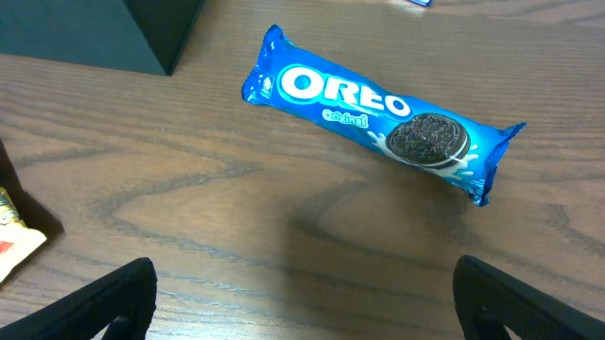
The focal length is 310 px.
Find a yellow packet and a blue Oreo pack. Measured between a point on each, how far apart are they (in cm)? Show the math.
Yellow packet: pixel (22, 239), depth ≈ 18.6 cm
Blue Oreo pack: pixel (436, 141), depth ≈ 18.5 cm
Gap across the image ≈ 26.0 cm
Depth gap = 18.6 − 18.5 = 0.1 cm
Straight-line distance = √(gap across the image² + depth gap²) = √(26.0² + 0.1²) = 26.0 cm
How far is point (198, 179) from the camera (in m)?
0.218
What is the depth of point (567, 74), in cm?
25.5
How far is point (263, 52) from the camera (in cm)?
21.6
